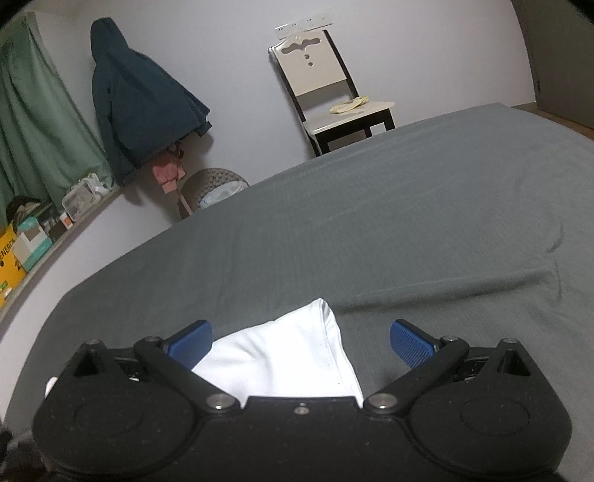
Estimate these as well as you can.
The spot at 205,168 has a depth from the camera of 1.55 metres.
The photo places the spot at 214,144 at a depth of 1.48 metres.
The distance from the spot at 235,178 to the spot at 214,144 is 0.25 metres.
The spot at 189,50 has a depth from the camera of 1.13 metres.
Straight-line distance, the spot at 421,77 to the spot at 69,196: 2.08 metres.
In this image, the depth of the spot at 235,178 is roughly 1.60 metres.
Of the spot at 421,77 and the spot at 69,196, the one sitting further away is the spot at 421,77.
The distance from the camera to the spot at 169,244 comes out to 0.53 metres.
